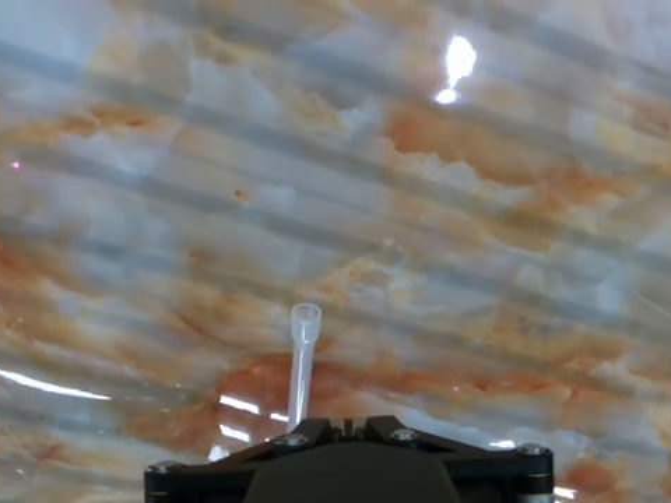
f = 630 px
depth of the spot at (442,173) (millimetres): 296
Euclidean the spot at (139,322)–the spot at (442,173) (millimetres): 173
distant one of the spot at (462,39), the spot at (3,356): spot at (3,356)
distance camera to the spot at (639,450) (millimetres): 394
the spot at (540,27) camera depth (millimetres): 265
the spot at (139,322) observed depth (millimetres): 332
